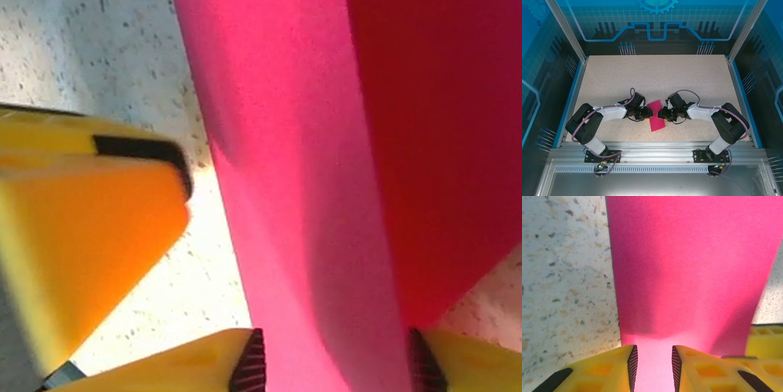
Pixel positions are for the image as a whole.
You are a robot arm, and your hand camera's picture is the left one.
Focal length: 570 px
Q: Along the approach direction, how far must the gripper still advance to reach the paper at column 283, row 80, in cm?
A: 0.9 centimetres
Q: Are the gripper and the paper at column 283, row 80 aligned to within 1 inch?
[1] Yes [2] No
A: [2] No
